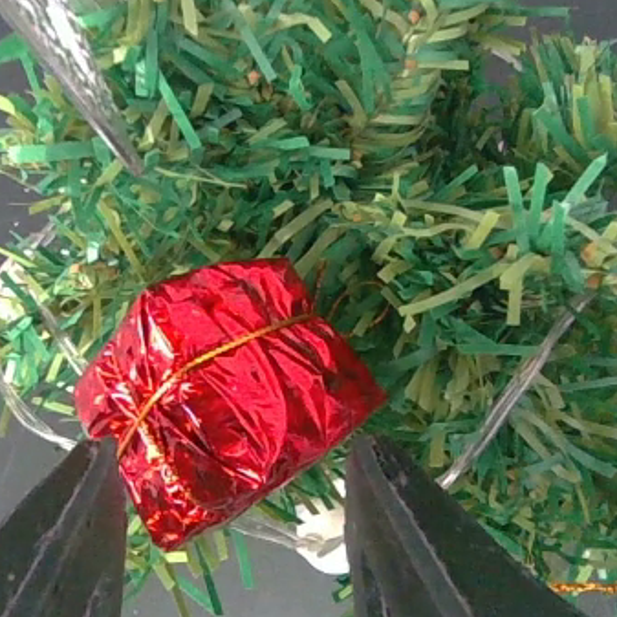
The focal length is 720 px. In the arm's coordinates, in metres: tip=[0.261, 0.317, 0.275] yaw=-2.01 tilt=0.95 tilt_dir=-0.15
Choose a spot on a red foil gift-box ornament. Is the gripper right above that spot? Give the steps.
Red foil gift-box ornament: pixel (224, 387)
Where the gripper would land: (253, 478)
Gap right in the picture ~ -0.002 m
Gap up in the picture ~ 0.012 m
Picture right, in the arm's axes = (cos(yaw), sin(yaw)) = (cos(-2.01), sin(-2.01)) = (-0.425, -0.905)
Picture up, in the arm's axes = (-sin(yaw), cos(yaw)) = (0.905, -0.425)
Move = gap right * picture right + gap up * picture up = -0.002 * (-0.425, -0.905) + 0.012 * (0.905, -0.425) = (0.012, -0.003) m
Target = tip + move = (0.261, 0.317) + (0.012, -0.003) = (0.273, 0.314) m
Length of the move = sqrt(0.012**2 + (-0.003)**2) = 0.012 m
Lined up (within 0.02 m)? 0.012 < 0.02, so yes
